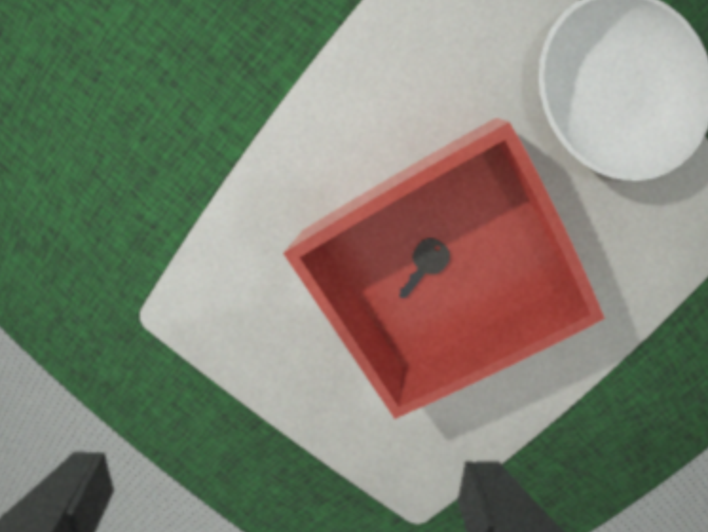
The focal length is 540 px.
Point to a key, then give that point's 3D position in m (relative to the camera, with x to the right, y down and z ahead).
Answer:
(426, 263), at (0.050, -0.002, 0.379)

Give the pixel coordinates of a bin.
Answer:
(479, 287)

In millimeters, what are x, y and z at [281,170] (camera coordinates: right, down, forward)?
(-50, -68, 377)

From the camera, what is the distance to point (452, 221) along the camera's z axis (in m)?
0.371

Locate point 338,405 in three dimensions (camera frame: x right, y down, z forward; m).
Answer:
(-0.012, 0.113, 0.431)

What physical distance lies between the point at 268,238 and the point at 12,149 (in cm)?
24.3

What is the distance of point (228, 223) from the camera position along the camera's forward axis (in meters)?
0.394

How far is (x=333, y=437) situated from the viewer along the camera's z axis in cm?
44.2

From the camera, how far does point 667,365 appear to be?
0.385 m

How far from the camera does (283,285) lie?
405mm

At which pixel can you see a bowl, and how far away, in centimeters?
(627, 84), 32.4 centimeters

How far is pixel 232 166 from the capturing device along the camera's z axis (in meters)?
0.382

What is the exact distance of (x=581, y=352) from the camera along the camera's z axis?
39.0 centimetres

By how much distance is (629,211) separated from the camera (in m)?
0.354
